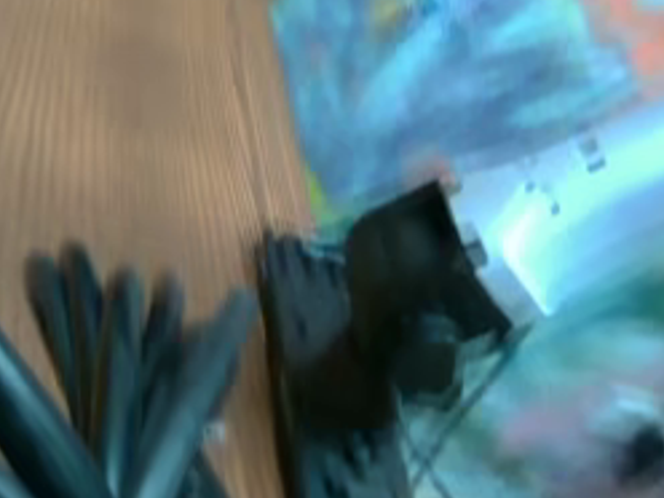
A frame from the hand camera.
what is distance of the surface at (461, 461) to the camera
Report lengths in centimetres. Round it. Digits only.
174

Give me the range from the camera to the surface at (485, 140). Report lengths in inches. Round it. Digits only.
45

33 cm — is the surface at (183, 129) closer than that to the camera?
no

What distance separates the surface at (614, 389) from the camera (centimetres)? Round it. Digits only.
163

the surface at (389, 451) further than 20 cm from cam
yes

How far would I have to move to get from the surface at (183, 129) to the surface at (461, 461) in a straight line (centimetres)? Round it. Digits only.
120

